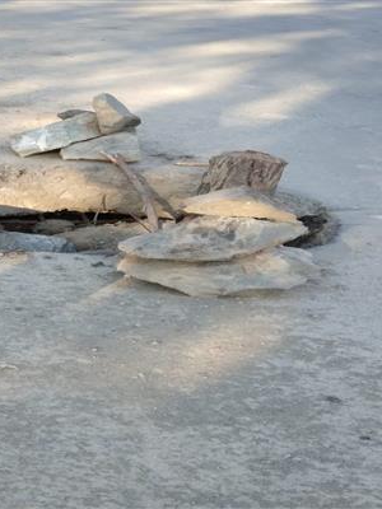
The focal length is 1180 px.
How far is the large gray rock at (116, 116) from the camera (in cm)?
732.4
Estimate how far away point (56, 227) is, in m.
7.06
